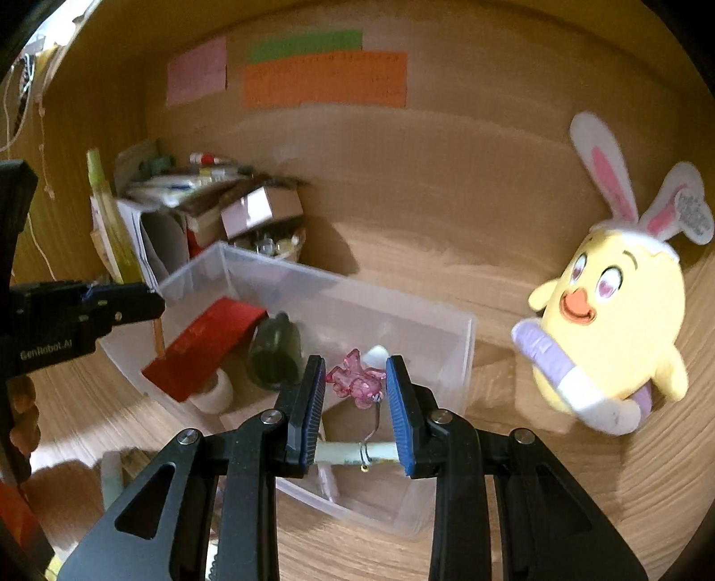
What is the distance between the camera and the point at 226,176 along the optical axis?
0.930 feet

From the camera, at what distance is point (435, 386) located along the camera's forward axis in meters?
0.228

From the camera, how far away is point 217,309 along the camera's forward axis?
25.0cm

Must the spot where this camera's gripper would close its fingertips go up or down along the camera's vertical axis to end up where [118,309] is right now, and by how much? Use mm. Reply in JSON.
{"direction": "up", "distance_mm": 29}

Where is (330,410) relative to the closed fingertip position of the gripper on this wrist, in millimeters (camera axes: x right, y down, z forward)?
(-19, 55, 79)

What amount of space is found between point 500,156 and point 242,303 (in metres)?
0.293

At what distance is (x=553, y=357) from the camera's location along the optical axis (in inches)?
6.30

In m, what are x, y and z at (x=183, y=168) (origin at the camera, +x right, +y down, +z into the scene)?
(-0.261, -0.199, 0.334)

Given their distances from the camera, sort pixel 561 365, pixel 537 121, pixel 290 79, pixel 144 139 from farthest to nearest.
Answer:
pixel 144 139, pixel 290 79, pixel 537 121, pixel 561 365

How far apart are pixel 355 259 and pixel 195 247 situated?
206 millimetres

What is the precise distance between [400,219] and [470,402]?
0.206m

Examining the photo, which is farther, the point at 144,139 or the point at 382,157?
the point at 144,139

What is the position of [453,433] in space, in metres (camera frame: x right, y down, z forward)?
(0.028, 0.038, 0.066)

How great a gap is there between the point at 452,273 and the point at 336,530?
287 mm

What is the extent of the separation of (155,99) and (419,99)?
1.468ft

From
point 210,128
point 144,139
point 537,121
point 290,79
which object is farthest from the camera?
point 144,139

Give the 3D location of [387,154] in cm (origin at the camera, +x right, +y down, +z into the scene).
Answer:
(3.6, -15.0, 26.2)

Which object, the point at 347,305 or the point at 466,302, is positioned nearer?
the point at 347,305

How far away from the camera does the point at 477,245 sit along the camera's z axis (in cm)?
28.1

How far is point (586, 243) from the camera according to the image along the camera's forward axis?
17.9cm

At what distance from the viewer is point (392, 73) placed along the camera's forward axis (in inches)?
8.05

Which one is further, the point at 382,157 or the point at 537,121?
the point at 382,157

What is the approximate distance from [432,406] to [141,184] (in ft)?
1.370

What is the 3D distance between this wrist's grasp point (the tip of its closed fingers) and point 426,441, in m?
0.064

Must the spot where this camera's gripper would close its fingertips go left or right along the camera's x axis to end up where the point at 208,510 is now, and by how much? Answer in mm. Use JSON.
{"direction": "left", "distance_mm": 39}

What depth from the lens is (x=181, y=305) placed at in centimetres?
22.9

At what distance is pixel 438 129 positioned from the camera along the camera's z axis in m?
0.226
